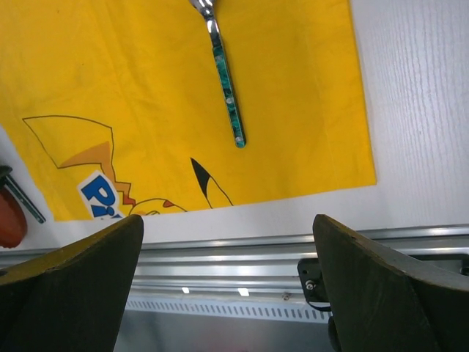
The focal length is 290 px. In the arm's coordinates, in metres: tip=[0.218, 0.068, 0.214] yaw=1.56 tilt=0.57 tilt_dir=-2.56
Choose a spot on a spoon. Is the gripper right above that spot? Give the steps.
Spoon: at (223, 80)
Spot straight below the gripper: (290, 129)
Gap right in the image ~ -0.077 m
Gap up in the image ~ 0.051 m
Image right, in the arm's axes = (cos(yaw), sin(yaw)) = (cos(1.56), sin(1.56)) = (0.011, 1.000)
Image up, in the arm's axes = (-sin(yaw), cos(yaw)) = (-1.000, 0.011)
Move = gap right * image right + gap up * image up = -0.077 * (0.011, 1.000) + 0.051 * (-1.000, 0.011) = (-0.052, -0.076) m
New position = tip + move = (0.218, 0.068) + (-0.052, -0.076) = (0.166, -0.008) m
Length of the move = sqrt((-0.052)**2 + (-0.076)**2) = 0.092 m
Lined up (within 0.02 m)? 0.092 >= 0.02, so no
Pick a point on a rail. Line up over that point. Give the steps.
Rail: at (242, 249)
Spot straight below the gripper: (290, 129)
Gap right in the image ~ -0.055 m
Gap up in the image ~ -0.189 m
Image right, in the arm's axes = (cos(yaw), sin(yaw)) = (cos(1.56), sin(1.56)) = (0.011, 1.000)
Image up, in the arm's axes = (-sin(yaw), cos(yaw)) = (-1.000, 0.011)
Move = gap right * image right + gap up * image up = -0.055 * (0.011, 1.000) + (-0.189) * (-1.000, 0.011) = (0.188, -0.057) m
New position = tip + move = (0.218, 0.068) + (0.188, -0.057) = (0.406, 0.011) m
Length of the move = sqrt(0.188**2 + (-0.057)**2) = 0.196 m
Lined up before the move (within 0.02 m)? 0.196 >= 0.02, so no
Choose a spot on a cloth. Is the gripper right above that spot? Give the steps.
Cloth: at (146, 88)
Spot straight below the gripper: (290, 129)
Gap right in the image ~ -0.182 m
Gap up in the image ~ 0.038 m
Image right, in the arm's axes = (cos(yaw), sin(yaw)) = (cos(1.56), sin(1.56)) = (0.011, 1.000)
Image up, in the arm's axes = (-sin(yaw), cos(yaw)) = (-1.000, 0.011)
Move = gap right * image right + gap up * image up = -0.182 * (0.011, 1.000) + 0.038 * (-1.000, 0.011) = (-0.040, -0.182) m
New position = tip + move = (0.218, 0.068) + (-0.040, -0.182) = (0.178, -0.114) m
Length of the move = sqrt((-0.040)**2 + (-0.182)**2) = 0.186 m
Lined up (within 0.02 m)? 0.186 >= 0.02, so no
